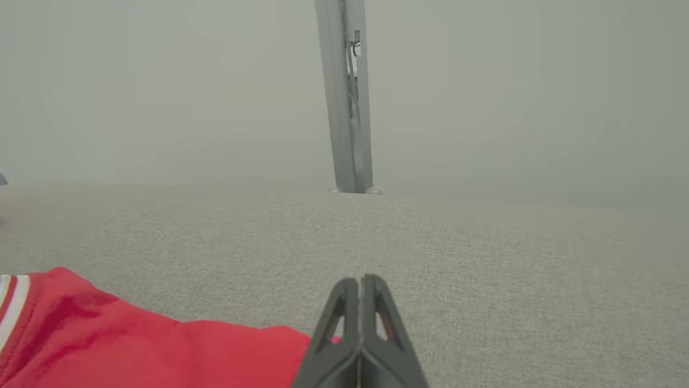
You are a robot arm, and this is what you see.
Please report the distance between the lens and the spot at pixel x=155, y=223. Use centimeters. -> 39.7 cm
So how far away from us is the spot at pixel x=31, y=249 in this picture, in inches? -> 14.3 in
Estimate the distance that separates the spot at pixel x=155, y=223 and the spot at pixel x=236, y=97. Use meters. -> 0.406 m
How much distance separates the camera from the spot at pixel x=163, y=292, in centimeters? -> 28.6 cm
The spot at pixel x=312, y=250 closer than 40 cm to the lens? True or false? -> True
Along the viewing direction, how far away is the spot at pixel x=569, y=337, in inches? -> 8.6 in
